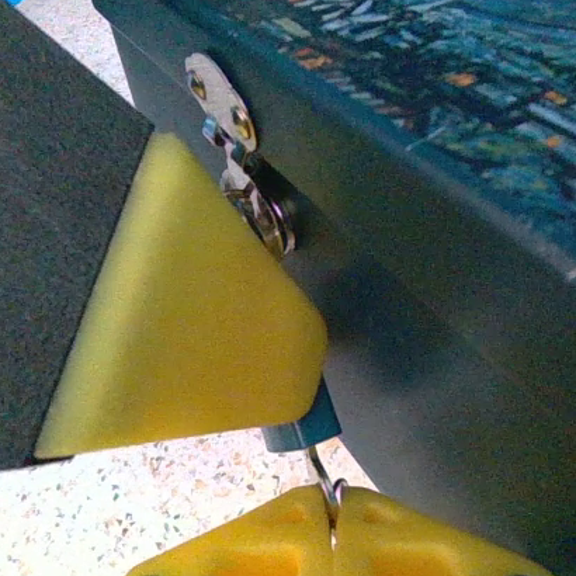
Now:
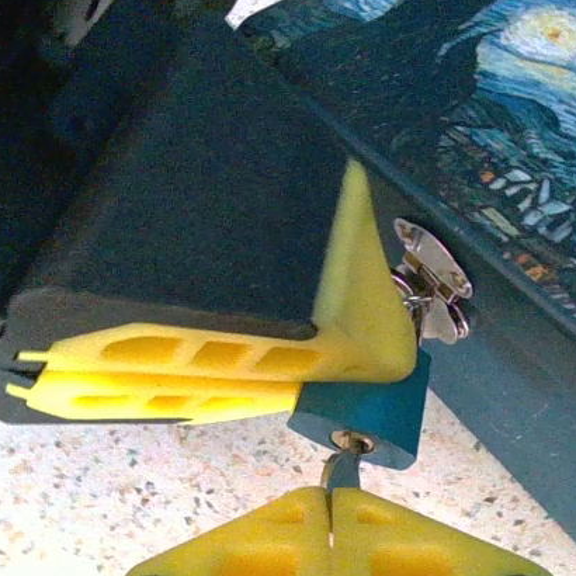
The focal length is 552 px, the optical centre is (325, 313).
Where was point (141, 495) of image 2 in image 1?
[121, 526]
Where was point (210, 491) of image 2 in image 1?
[176, 515]
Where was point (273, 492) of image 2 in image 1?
[229, 511]
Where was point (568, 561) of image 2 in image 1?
hidden
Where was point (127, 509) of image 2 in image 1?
[110, 540]
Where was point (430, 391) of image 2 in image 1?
hidden
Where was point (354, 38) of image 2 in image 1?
hidden
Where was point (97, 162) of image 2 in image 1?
out of view
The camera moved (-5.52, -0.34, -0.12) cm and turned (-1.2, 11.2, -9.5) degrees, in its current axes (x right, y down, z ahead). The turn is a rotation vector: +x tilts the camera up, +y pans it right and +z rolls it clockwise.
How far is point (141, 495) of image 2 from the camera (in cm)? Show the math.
Match in image 1: (121, 526)
Lens distortion: small
Without the rotation = (121, 526) rotated by (1.2, -11.2, 9.5) degrees = (-47, 485)
Parallax in x = -47 − 141 = -188 px
Pixels from centre = -47 − 325 = -372 px
Depth = (focal length × move right − pixels from centre × move ahead) / parallax = (552 × (-5.52) − (-372) × (-0.12)) / (-188) = (-3047.04 − 44.64) / (-188) = -3091.68 / (-188) = 16.4 cm
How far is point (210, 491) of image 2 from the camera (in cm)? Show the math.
Match in image 1: (176, 515)
Lens distortion: small
Without the rotation = (176, 515) rotated by (1.2, -11.2, 9.5) degrees = (20, 479)
Parallax in x = 20 − 210 = -190 px
Pixels from centre = 20 − 325 = -305 px
Depth = (focal length × move right − pixels from centre × move ahead) / parallax = (552 × (-5.52) − (-305) × (-0.12)) / (-190) = (-3047.04 − 36.6) / (-190) = -3083.64 / (-190) = 16.2 cm
